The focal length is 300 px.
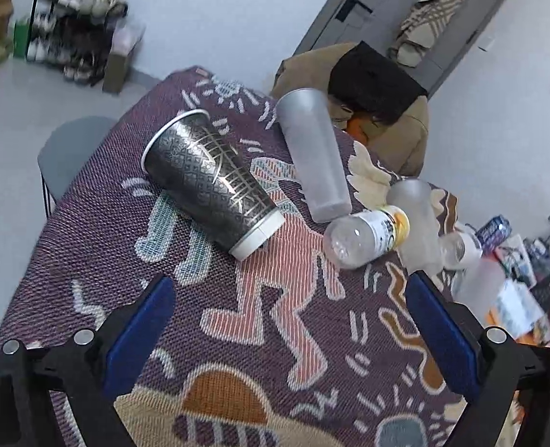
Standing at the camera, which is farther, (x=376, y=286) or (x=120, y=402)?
(x=376, y=286)

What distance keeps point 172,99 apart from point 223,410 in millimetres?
375

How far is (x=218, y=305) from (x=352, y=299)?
0.534 feet

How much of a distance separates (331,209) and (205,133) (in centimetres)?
17.7

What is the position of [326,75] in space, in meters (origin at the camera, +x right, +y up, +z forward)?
(0.178, 0.514, 0.933)

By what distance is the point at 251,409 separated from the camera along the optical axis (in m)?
0.20

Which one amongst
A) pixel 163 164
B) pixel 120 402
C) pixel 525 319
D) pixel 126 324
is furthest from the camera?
pixel 525 319

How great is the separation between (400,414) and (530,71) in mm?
1583

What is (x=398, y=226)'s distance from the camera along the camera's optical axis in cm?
37.1

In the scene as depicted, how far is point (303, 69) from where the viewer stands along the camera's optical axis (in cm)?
93.8

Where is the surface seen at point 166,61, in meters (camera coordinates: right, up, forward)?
(-0.669, 0.956, 1.512)

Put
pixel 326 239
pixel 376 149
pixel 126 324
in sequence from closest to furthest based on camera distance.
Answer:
pixel 126 324 → pixel 326 239 → pixel 376 149

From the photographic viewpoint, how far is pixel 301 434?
0.21m

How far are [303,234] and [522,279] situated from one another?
2.490ft

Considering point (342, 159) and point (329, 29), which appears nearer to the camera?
point (342, 159)

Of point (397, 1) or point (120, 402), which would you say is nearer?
point (120, 402)

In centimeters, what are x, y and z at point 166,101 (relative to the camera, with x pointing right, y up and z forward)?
(-15.1, 16.3, 36.3)

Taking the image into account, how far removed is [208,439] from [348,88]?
101.6 centimetres

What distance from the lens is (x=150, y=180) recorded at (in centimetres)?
29.4

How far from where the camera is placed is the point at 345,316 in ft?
1.03

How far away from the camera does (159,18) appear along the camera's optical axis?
130.7cm

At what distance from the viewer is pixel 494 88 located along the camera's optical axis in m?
1.13

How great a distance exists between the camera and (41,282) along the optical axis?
16.7cm
